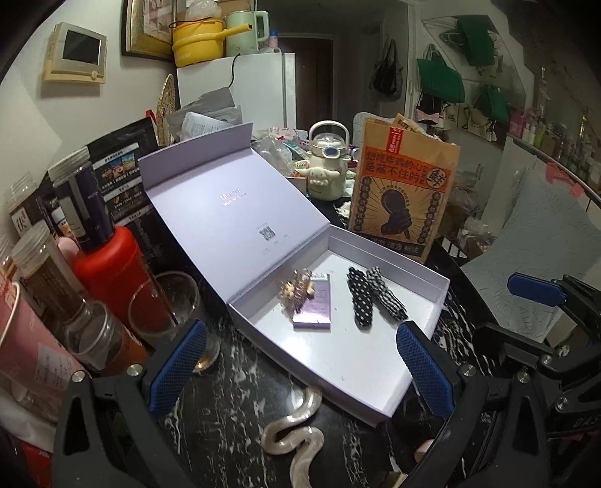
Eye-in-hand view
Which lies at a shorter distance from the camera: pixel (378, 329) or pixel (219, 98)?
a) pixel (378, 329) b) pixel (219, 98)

a

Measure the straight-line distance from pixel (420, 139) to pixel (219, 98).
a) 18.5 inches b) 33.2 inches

a

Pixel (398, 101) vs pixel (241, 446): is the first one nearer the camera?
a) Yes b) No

b

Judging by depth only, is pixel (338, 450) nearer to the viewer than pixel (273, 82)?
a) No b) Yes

b

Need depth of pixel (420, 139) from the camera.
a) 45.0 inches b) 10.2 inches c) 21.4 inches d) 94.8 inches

b

